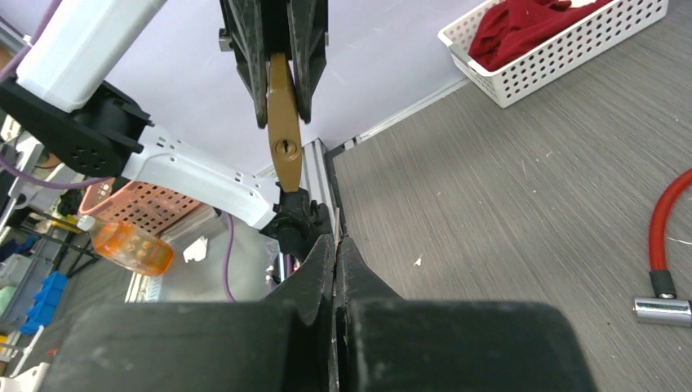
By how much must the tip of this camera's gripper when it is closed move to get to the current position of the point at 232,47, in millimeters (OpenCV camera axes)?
(-76, -128, 104)

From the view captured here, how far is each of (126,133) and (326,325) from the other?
0.429 meters

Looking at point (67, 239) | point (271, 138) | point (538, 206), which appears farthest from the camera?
point (67, 239)

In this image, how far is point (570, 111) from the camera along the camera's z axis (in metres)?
0.532

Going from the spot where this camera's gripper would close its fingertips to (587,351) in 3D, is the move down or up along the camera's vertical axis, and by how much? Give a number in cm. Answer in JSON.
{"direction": "down", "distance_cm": 13.7}

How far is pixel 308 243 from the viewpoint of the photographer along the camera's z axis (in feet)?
1.867

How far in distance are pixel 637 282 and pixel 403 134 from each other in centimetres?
43.8

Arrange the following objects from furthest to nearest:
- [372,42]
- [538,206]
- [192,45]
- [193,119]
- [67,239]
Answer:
[67,239]
[193,119]
[372,42]
[192,45]
[538,206]

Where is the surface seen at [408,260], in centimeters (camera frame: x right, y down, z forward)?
(10.0, 8.9, 52.9)

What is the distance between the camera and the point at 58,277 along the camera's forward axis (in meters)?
3.044

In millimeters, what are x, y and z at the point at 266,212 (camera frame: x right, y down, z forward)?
(-107, 18, 502)

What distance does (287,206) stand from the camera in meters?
0.525

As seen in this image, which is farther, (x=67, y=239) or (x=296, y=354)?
(x=67, y=239)

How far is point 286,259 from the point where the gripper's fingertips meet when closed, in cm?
52.9

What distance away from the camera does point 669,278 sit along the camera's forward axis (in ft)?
1.129

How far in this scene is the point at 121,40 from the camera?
32.0 centimetres

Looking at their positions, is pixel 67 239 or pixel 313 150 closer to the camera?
pixel 313 150

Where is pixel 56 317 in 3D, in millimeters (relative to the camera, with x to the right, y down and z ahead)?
(-2264, 928, 2773)

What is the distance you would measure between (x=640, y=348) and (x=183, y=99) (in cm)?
79.8

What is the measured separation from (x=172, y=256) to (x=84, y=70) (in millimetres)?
607

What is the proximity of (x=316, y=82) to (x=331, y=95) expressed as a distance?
54.9 centimetres

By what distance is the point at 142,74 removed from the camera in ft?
2.188

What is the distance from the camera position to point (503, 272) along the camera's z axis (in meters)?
0.447

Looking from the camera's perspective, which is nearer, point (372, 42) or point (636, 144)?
point (636, 144)

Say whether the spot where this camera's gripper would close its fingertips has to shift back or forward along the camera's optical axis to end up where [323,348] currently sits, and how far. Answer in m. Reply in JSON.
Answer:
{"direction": "back", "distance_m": 0.094}

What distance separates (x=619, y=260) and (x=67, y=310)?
11.446 ft

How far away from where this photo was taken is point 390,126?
731mm
